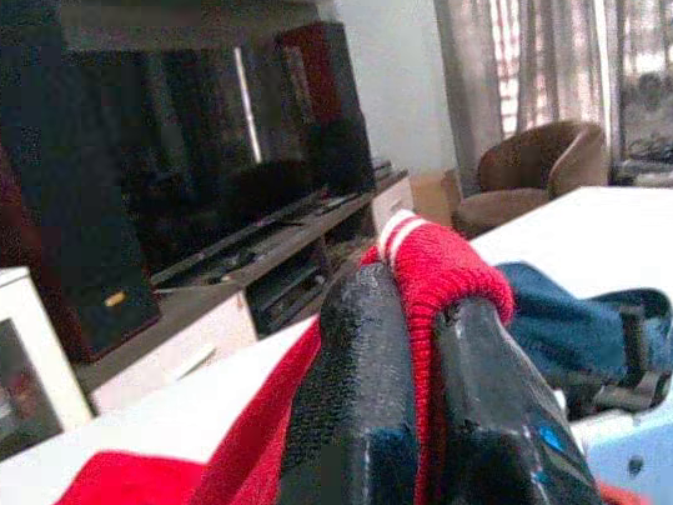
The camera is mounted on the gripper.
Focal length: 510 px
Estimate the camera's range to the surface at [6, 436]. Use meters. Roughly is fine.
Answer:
1.07 m
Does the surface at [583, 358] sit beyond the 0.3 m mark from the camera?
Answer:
Yes
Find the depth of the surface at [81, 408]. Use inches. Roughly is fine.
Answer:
45 in
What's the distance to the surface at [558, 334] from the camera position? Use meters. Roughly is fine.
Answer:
0.50 m
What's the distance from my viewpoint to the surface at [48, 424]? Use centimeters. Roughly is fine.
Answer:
111 cm
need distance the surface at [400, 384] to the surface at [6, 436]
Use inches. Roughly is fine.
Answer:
50 in
